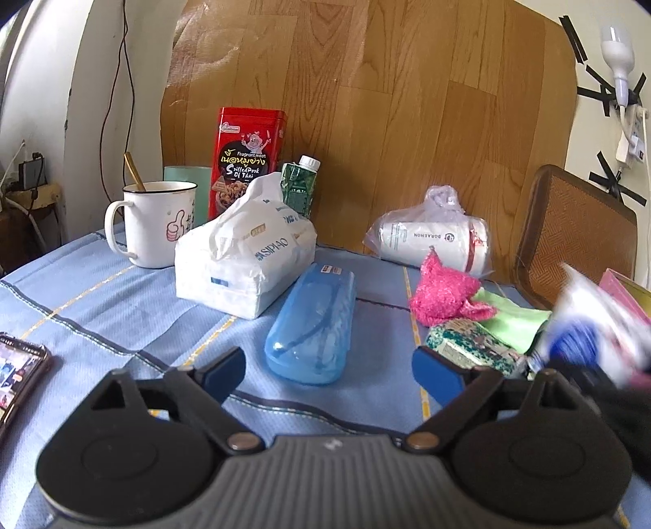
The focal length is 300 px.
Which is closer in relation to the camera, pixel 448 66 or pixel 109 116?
pixel 448 66

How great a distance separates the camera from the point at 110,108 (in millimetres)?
412

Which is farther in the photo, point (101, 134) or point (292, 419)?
point (101, 134)

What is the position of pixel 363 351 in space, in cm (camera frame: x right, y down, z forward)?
(2.3, 5.4, 22.5)

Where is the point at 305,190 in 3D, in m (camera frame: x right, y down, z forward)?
(-0.036, -0.117, 0.383)

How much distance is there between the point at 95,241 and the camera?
1.031 ft

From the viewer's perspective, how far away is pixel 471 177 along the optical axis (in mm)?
458

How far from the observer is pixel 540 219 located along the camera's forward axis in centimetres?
43.1

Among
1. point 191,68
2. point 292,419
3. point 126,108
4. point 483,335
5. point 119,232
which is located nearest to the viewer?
point 292,419

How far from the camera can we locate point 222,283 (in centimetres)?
22.8

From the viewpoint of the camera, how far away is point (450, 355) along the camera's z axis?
212mm

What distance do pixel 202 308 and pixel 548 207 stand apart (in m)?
0.54

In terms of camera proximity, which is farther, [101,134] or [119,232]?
[101,134]

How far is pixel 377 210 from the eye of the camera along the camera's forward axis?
0.50 metres

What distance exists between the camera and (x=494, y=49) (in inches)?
13.72

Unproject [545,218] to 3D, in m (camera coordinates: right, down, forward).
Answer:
(0.371, -0.108, 0.427)

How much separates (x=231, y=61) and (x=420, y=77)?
315 millimetres

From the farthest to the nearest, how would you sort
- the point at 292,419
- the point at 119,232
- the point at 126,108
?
the point at 126,108 > the point at 119,232 > the point at 292,419

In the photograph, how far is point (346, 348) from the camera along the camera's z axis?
0.20 m

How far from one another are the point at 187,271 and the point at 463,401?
227 mm

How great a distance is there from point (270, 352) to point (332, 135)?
395mm

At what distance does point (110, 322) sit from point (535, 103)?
0.66 m

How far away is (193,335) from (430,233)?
32.8cm
